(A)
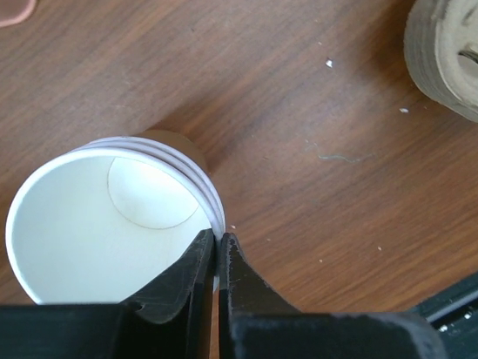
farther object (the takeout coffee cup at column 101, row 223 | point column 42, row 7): Point column 42, row 7
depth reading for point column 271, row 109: 24 cm
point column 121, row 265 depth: 18 cm
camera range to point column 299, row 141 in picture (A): 25 cm
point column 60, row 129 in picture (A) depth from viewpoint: 24 cm
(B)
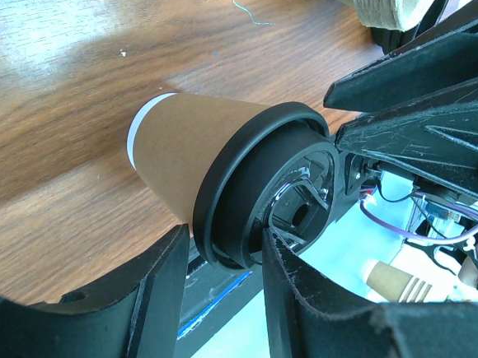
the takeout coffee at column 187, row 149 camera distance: 15 cm
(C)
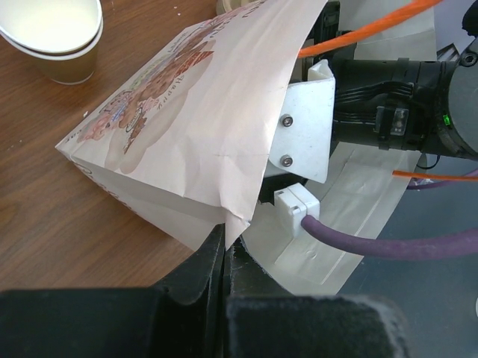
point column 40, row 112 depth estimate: 33 cm
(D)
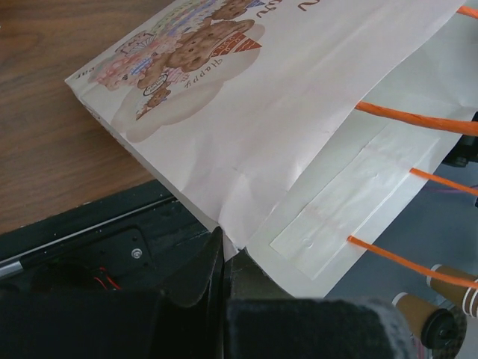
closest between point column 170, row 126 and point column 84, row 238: Point column 170, row 126
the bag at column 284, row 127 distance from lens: 14 cm
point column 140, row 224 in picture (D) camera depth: 38 cm
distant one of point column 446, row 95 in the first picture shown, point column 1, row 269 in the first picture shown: Point column 1, row 269 in the first picture shown
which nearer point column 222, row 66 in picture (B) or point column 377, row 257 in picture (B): Point column 222, row 66 in picture (B)
